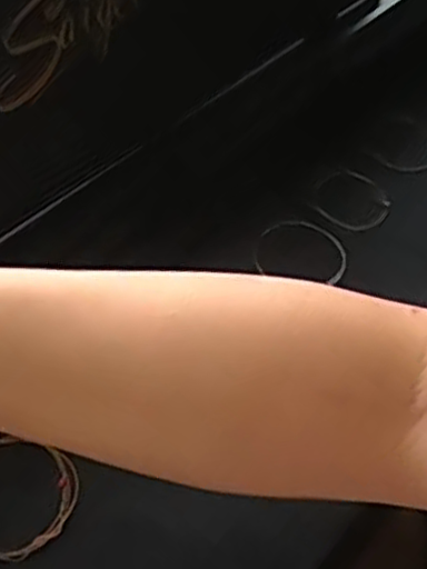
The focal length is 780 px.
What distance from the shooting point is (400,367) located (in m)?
0.295

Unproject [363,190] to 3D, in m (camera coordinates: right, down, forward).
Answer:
(0.115, -0.072, 0.590)

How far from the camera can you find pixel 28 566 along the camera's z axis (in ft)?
1.470

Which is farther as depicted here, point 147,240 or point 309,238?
point 147,240

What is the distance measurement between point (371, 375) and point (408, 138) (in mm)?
367

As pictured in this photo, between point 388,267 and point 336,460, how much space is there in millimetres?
268

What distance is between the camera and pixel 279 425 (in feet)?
1.001

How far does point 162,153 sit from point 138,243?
0.090 m

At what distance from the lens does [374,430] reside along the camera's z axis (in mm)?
297

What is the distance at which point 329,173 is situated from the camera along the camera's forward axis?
0.592 m

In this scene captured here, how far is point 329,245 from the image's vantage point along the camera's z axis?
565 millimetres

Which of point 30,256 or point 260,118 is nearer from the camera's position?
point 260,118

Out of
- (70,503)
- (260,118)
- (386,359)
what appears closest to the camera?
(386,359)

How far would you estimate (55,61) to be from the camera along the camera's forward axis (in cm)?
46.6

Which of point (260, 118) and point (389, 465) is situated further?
point (260, 118)

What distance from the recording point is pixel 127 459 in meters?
0.324

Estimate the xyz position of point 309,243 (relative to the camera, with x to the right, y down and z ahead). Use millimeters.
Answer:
(70, -30, 567)

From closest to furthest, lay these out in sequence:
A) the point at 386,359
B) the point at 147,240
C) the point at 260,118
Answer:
the point at 386,359 → the point at 260,118 → the point at 147,240

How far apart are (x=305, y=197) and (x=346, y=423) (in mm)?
319

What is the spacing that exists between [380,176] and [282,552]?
0.984 feet

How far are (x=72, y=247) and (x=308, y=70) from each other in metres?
0.269

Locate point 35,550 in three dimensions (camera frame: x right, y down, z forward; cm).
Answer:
(-9.6, 14.3, 44.8)

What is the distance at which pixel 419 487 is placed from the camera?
306mm
